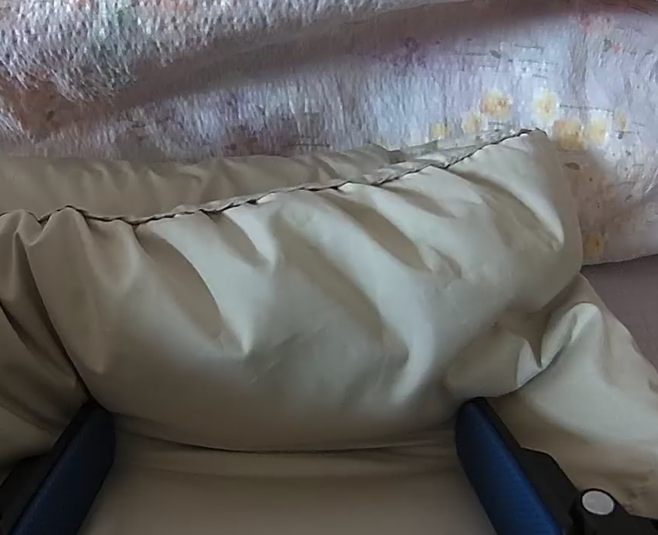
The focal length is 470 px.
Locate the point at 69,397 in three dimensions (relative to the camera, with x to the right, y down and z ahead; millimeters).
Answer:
(-61, 31, 94)

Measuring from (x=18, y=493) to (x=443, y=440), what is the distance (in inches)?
3.91

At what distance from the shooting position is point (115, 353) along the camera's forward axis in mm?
89

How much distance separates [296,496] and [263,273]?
0.174 feet

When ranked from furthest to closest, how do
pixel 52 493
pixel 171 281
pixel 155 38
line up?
pixel 155 38
pixel 171 281
pixel 52 493

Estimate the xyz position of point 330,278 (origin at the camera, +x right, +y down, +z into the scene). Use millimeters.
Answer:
(0, 2, 96)

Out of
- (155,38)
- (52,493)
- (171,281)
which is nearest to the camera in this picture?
(52,493)

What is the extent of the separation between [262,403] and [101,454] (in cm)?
4.2

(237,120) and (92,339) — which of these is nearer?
(92,339)

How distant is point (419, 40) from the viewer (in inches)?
5.46

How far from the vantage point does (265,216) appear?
0.333ft

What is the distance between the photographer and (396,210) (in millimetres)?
103

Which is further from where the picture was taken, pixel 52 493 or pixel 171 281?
pixel 171 281

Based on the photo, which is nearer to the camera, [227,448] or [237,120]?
[227,448]

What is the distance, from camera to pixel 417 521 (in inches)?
3.66

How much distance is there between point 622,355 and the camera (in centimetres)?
9.9

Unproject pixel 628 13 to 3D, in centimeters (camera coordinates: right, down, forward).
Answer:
(12.1, -10.0, 13.4)

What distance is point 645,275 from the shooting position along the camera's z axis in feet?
0.52

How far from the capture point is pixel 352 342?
0.307ft

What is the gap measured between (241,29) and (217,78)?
0.73 inches

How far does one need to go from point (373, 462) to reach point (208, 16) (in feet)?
0.47

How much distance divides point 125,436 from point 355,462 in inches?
2.32

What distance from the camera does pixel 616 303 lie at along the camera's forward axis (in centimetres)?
14.5
